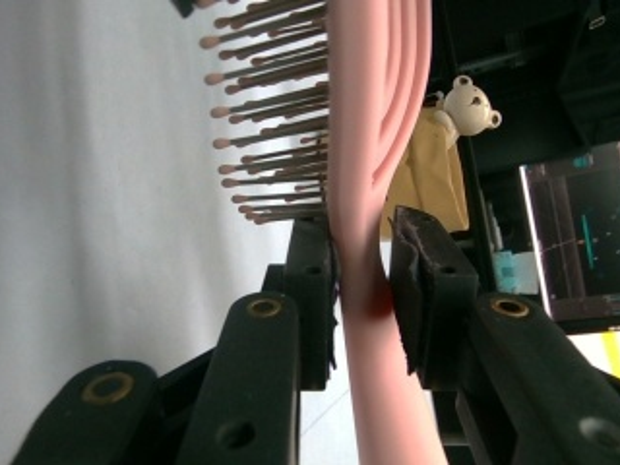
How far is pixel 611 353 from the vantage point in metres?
1.399

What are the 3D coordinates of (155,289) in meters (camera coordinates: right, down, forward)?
(-0.045, 0.017, 0.124)

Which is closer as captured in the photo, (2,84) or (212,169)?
(2,84)

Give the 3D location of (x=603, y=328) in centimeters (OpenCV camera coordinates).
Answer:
(102.9, 33.6, 142.0)

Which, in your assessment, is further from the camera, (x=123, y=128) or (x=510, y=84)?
(x=510, y=84)

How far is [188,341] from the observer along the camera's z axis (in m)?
0.133

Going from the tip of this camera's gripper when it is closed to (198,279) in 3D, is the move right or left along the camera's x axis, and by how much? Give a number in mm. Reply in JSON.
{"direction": "left", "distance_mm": 51}

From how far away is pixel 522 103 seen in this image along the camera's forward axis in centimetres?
171.9

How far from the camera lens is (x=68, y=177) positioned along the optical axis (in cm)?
10.5

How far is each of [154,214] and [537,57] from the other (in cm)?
205.8

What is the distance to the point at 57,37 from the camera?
4.29 inches

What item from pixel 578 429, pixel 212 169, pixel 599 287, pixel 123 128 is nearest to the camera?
pixel 578 429

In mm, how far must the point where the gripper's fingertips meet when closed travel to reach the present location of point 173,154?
73

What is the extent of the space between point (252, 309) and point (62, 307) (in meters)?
0.053

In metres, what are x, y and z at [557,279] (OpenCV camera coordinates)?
(0.891, 0.171, 1.473)

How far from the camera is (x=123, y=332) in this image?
112 mm

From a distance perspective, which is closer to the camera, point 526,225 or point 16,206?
point 16,206

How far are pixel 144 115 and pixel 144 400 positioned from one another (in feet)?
0.332

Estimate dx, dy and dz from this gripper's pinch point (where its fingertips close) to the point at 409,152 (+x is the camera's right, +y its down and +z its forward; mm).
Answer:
(41, -51, 117)

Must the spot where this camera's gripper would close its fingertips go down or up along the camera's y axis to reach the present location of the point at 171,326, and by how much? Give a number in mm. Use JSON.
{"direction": "down", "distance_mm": 22}

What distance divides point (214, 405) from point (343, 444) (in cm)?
19.7

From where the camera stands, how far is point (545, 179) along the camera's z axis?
1485 mm

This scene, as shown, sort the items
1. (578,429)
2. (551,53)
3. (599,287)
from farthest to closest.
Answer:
(551,53)
(599,287)
(578,429)

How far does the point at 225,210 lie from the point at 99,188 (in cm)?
5.5

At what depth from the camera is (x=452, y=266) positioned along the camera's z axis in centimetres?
7.6

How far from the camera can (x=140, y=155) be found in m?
0.127
